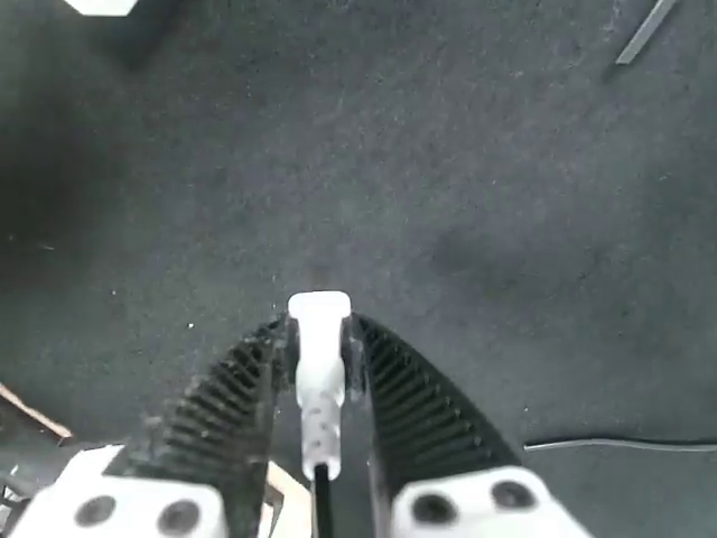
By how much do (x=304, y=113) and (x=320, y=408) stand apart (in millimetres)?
103

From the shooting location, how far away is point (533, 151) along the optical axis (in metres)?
0.180

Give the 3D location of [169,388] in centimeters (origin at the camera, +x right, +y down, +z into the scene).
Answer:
(-8.0, 5.5, 22.2)

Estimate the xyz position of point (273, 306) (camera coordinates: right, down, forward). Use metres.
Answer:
(-0.032, 0.018, 0.206)

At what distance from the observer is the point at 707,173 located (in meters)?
0.182

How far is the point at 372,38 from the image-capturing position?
16.7 centimetres

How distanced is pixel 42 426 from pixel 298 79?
0.636 ft

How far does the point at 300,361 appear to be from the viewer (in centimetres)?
12.6

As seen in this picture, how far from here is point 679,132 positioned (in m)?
0.177

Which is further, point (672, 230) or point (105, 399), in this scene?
point (105, 399)

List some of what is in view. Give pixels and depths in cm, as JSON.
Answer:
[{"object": "small white plug", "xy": [318, 370], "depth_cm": 12.3}]

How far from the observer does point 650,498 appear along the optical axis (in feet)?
0.800

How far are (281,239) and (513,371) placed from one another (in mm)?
113

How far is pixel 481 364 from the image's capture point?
0.707ft

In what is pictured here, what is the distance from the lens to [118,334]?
21.2 cm

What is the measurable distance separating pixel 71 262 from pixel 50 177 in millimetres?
34

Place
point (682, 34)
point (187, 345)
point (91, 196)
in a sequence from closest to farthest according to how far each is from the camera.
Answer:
point (682, 34) < point (91, 196) < point (187, 345)
